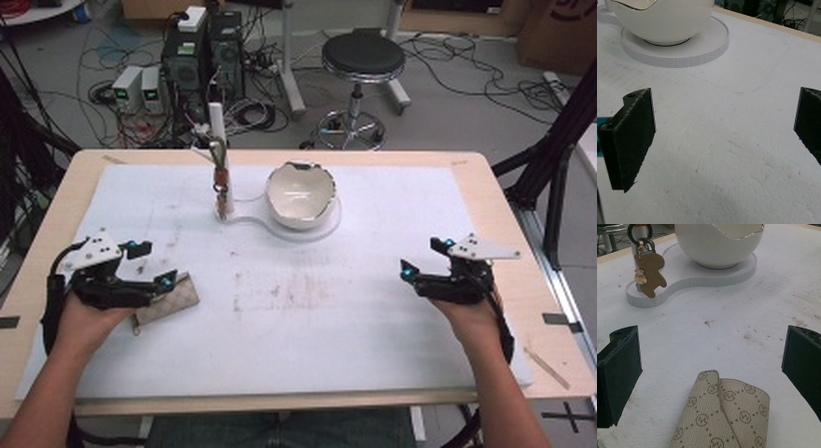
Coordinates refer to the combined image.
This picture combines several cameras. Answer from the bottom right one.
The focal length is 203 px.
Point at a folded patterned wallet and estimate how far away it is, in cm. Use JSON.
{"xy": [722, 415], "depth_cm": 13.3}
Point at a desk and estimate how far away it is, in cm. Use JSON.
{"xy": [776, 317], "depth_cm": 26.1}
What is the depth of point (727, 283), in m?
0.314
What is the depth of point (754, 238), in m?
0.281
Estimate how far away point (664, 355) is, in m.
0.212
